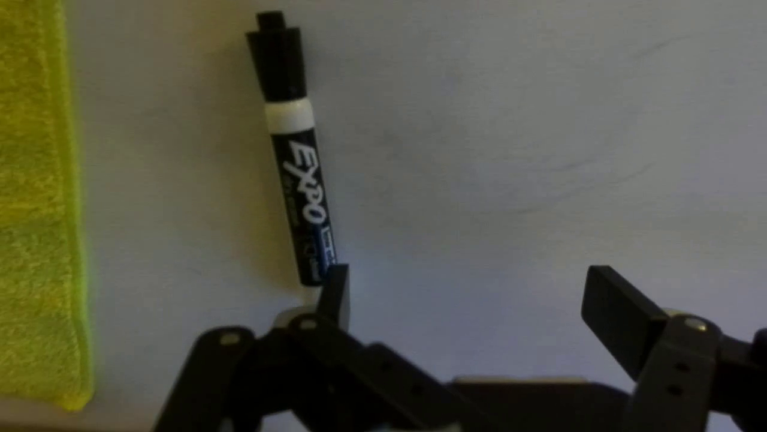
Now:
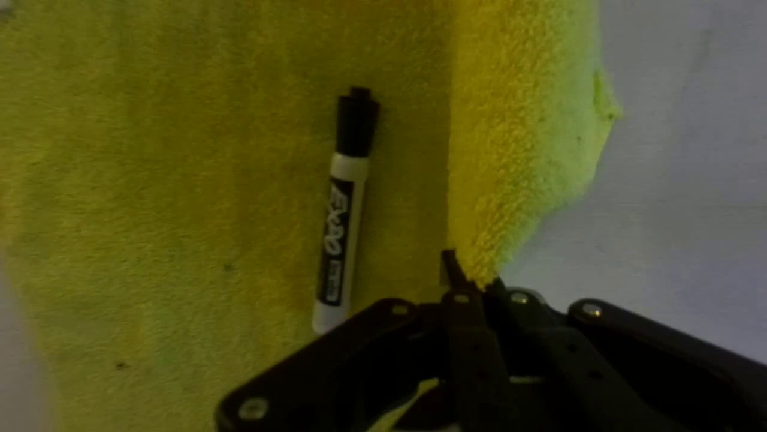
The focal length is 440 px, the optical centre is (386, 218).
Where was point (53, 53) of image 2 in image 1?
out of view
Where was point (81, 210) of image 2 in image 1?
out of view
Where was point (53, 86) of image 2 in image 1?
out of view
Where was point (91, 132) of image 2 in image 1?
out of view
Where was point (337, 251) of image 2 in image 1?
moved
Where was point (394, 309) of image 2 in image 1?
on the gripper
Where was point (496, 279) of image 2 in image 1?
on the gripper
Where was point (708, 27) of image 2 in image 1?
out of view
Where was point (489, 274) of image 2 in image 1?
on the gripper
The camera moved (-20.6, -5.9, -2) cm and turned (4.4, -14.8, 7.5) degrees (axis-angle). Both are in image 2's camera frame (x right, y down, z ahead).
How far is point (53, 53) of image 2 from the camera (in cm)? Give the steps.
In image 1: out of view, so can't triangulate
Depth ≈ 20.9 cm
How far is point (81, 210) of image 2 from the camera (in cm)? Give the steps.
In image 1: out of view, so can't triangulate
Depth ≈ 24.1 cm
